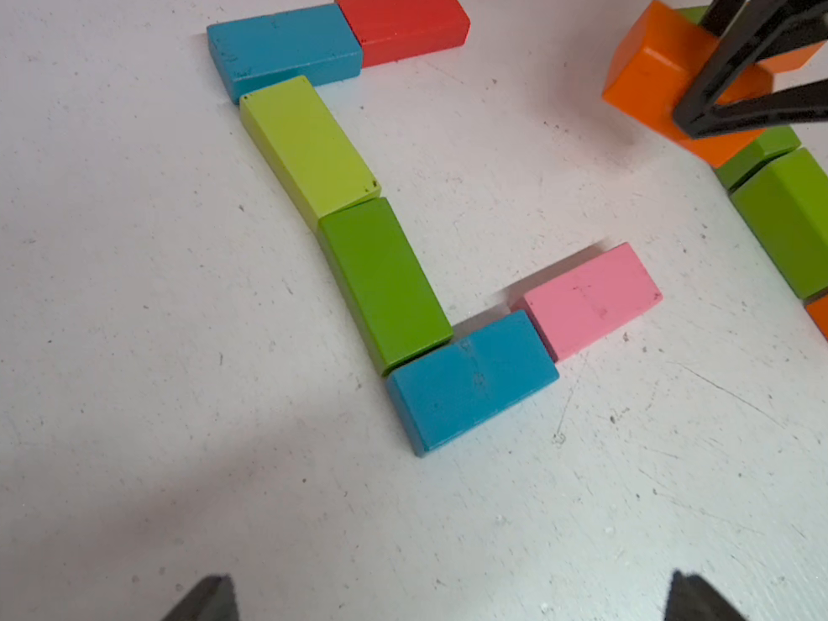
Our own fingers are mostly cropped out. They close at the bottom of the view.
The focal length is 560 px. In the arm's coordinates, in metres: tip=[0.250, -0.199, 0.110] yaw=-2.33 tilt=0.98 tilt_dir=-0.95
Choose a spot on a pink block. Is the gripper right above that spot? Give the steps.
Pink block: pixel (604, 292)
Spot straight below the gripper: (364, 608)
Offset right in the image ≈ 0.089 m
Offset up in the image ≈ 0.108 m
Image right, in the arm's axes = (cos(yaw), sin(yaw)) = (cos(-2.33), sin(-2.33)) = (-0.688, -0.725)
Image up, in the arm's axes = (-sin(yaw), cos(yaw)) = (0.725, -0.688)
Move = offset right * image right + offset up * image up = 0.089 * (-0.688, -0.725) + 0.108 * (0.725, -0.688) = (0.017, -0.139) m
New position = tip + move = (0.250, -0.199) + (0.017, -0.139) = (0.267, -0.338) m
Length of the move = sqrt(0.017^2 + (-0.139)^2) = 0.140 m
Lined up (within 0.02 m)? 0.140 >= 0.02, so no
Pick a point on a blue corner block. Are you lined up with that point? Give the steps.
Blue corner block: pixel (480, 373)
Spot straight below the gripper: (364, 608)
Offset right in the image ≈ 0.035 m
Offset up in the image ≈ 0.071 m
Image right, in the arm's axes = (cos(yaw), sin(yaw)) = (cos(-2.33), sin(-2.33)) = (-0.688, -0.725)
Image up, in the arm's axes = (-sin(yaw), cos(yaw)) = (0.725, -0.688)
Move = offset right * image right + offset up * image up = 0.035 * (-0.688, -0.725) + 0.071 * (0.725, -0.688) = (0.027, -0.074) m
New position = tip + move = (0.250, -0.199) + (0.027, -0.074) = (0.277, -0.273) m
Length of the move = sqrt(0.027^2 + (-0.074)^2) = 0.079 m
Lined up (within 0.02 m)? 0.079 >= 0.02, so no
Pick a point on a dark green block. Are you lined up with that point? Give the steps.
Dark green block: pixel (379, 275)
Spot straight below the gripper: (364, 608)
Offset right in the image ≈ -0.004 m
Offset up in the image ≈ 0.104 m
Image right, in the arm's axes = (cos(yaw), sin(yaw)) = (cos(-2.33), sin(-2.33)) = (-0.688, -0.725)
Image up, in the arm's axes = (-sin(yaw), cos(yaw)) = (0.725, -0.688)
Move = offset right * image right + offset up * image up = -0.004 * (-0.688, -0.725) + 0.104 * (0.725, -0.688) = (0.078, -0.069) m
New position = tip + move = (0.250, -0.199) + (0.078, -0.069) = (0.328, -0.268) m
Length of the move = sqrt(0.078^2 + (-0.069)^2) = 0.104 m
Lined up (within 0.02 m)? 0.104 >= 0.02, so no
